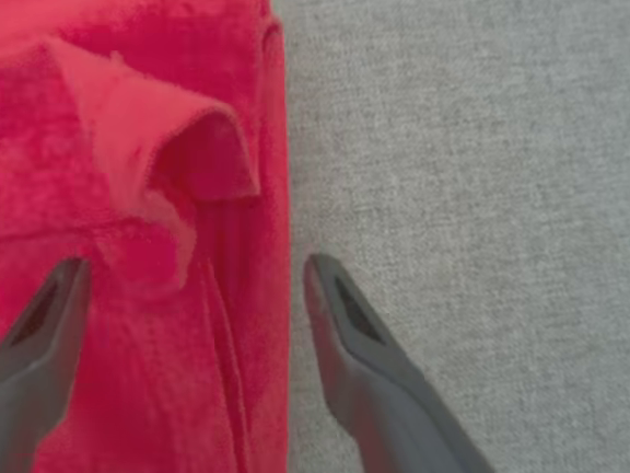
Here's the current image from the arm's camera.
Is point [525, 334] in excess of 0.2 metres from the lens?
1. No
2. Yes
1. No
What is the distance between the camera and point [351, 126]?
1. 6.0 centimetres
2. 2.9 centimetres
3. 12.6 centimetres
3. 12.6 centimetres
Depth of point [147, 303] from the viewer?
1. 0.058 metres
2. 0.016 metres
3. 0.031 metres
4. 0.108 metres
4. 0.108 metres
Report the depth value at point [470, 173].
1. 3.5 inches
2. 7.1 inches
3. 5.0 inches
3. 5.0 inches
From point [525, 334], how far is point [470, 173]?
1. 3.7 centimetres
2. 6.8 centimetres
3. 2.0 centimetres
1. 3.7 centimetres
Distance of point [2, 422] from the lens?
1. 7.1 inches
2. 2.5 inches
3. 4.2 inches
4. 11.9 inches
2. 2.5 inches
